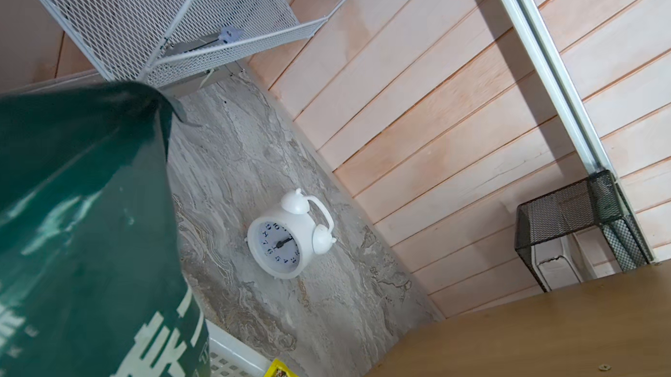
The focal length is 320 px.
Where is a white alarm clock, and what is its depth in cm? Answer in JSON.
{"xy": [286, 236], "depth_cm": 40.6}
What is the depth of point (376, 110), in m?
0.559
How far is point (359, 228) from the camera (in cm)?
61.4
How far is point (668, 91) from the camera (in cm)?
43.2
